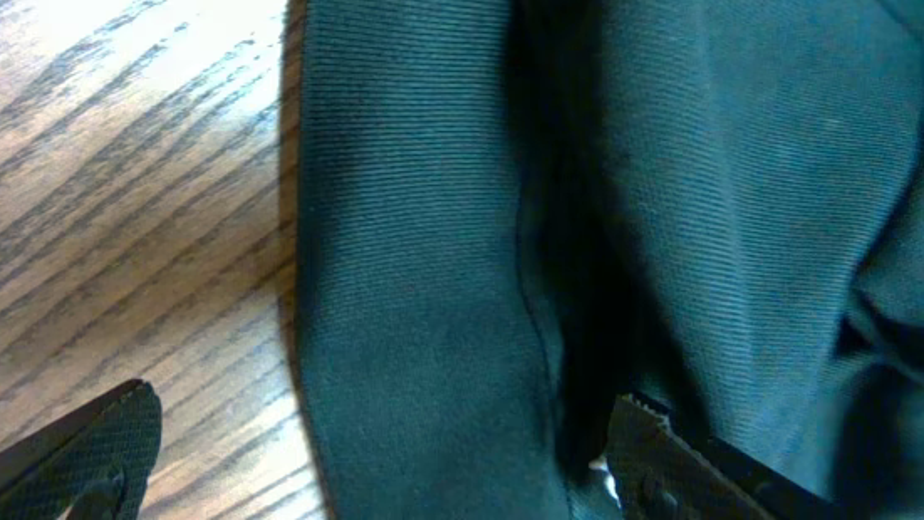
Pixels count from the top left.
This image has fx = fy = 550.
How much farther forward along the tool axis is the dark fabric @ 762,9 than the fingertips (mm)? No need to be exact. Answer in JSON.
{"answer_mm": 54}
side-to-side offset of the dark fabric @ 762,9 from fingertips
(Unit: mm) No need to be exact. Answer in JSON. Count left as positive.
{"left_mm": -81}
